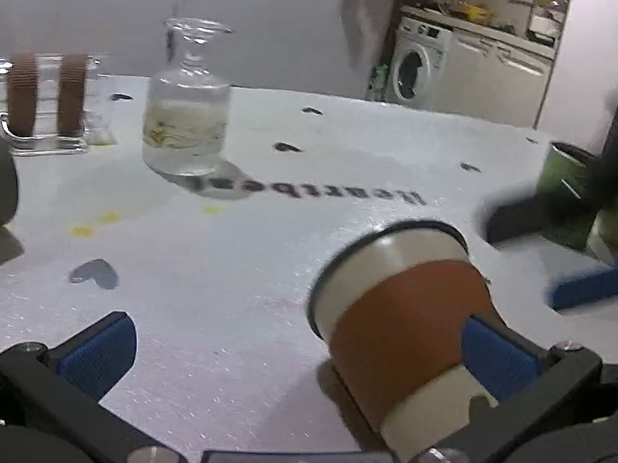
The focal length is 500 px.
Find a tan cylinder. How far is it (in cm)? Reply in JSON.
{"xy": [393, 302], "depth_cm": 18.3}
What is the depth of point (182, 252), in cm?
29.9
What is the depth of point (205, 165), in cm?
40.6
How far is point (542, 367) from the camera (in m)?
0.096
